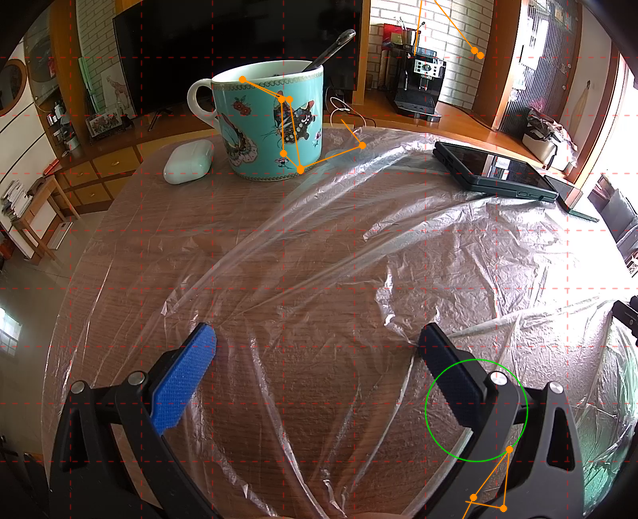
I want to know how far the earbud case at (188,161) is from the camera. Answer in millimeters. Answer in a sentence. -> Looking through the camera, the earbud case at (188,161) is about 176 millimetres away.
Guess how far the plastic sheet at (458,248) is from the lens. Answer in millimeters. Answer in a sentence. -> The plastic sheet at (458,248) sits 143 millimetres from the camera.
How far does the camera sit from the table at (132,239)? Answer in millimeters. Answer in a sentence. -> From where the picture was taken, the table at (132,239) is about 147 millimetres away.
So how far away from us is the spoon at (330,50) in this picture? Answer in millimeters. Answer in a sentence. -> The distance between the lens and the spoon at (330,50) is 114 millimetres.
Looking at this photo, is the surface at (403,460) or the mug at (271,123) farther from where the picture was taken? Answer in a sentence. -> Of the surface at (403,460) and the mug at (271,123), the one farther from the camera is the mug at (271,123).
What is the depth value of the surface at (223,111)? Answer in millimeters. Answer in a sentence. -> Relative to the camera, the surface at (223,111) sits at a depth of 137 millimetres.
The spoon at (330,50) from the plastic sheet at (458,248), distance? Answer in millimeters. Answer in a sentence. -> The straight-line distance between the spoon at (330,50) and the plastic sheet at (458,248) is 155 millimetres.
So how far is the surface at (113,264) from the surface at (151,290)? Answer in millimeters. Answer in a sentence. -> Going straight from the surface at (113,264) to the surface at (151,290) covers 52 millimetres.
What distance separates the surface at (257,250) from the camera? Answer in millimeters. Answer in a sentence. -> From where the picture was taken, the surface at (257,250) is about 140 millimetres away.
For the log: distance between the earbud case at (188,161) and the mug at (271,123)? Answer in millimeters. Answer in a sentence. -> A straight line from the earbud case at (188,161) to the mug at (271,123) would be 87 millimetres long.
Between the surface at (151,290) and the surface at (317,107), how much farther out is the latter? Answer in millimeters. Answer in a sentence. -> The range offset of the surface at (317,107) beyond the surface at (151,290) is 28 millimetres.
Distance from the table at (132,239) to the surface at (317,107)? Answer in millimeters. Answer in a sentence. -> The Euclidean distance from the surface at (317,107) to the table at (132,239) measures 169 millimetres.
